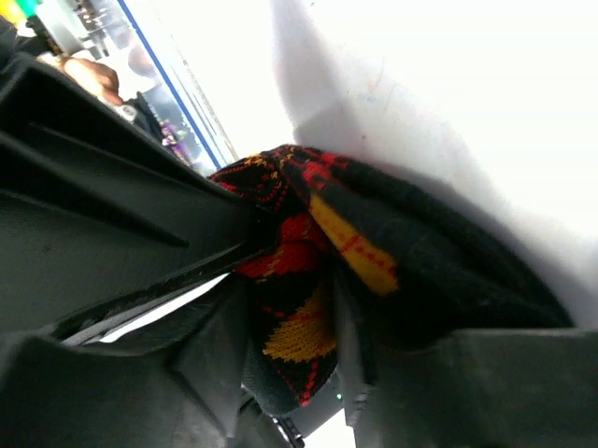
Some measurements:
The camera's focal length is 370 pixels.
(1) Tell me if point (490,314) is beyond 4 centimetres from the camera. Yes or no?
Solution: Yes.
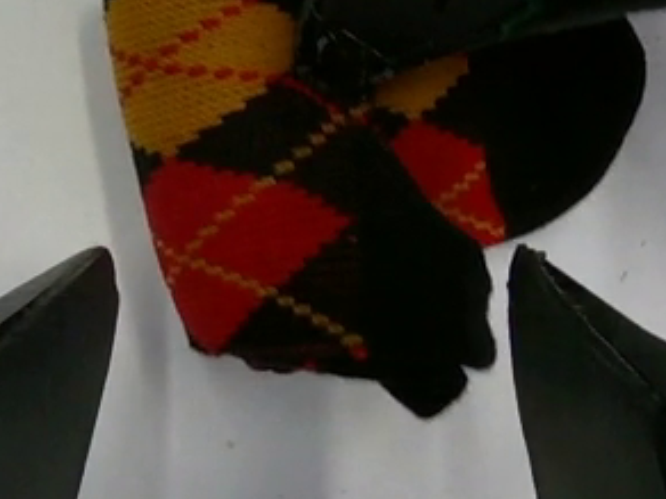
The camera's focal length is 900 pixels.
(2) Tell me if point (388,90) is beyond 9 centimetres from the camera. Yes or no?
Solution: Yes.
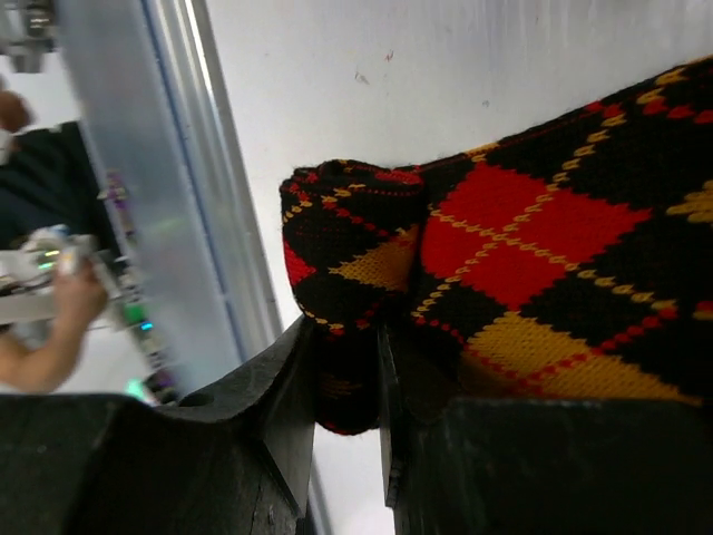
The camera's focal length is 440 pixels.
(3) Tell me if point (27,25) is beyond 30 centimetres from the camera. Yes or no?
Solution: Yes.
